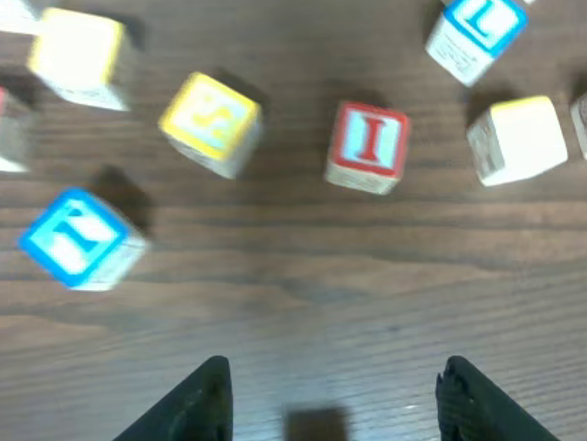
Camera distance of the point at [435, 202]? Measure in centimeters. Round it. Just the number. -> 22
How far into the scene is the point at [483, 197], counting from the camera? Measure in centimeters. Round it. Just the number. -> 22
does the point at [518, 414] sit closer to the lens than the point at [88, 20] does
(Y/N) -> Y
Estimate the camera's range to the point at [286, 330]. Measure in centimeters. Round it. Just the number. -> 21
